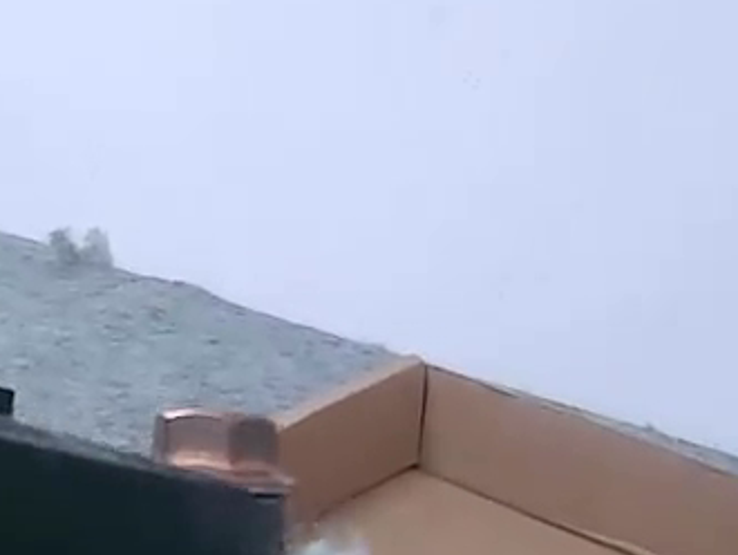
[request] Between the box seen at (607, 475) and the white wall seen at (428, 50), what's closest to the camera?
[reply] the box
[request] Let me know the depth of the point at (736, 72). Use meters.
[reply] 0.391 meters
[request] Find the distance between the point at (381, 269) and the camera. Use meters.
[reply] 0.461 meters
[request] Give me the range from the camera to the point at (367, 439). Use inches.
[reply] 12.5 inches
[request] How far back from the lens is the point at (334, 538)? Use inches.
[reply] 11.6 inches
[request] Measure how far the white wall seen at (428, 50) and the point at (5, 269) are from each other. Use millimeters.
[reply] 227 millimeters
